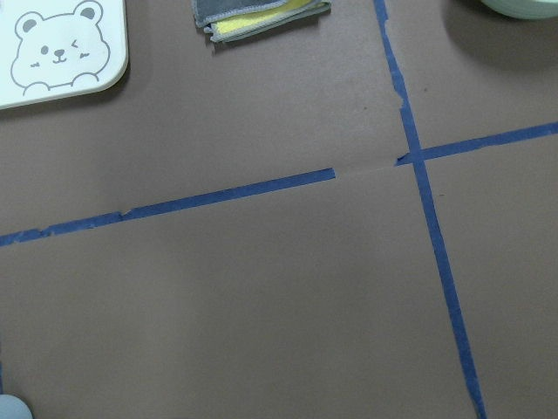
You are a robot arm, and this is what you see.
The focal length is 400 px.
A string stretched from the spot at (69, 208) to the spot at (10, 260) would measure 7.2 cm.
From the lens, the spot at (427, 178) is about 34.4 cm away.
The camera sees the spot at (69, 208) at a depth of 37.1 cm.
The distance between the camera and the spot at (10, 260) comes out to 36.8 cm.
The estimated distance from the spot at (15, 167) to the spot at (390, 75) is 36.0 cm.
Seen from the camera, the spot at (390, 75) lies at a depth of 36.2 cm.
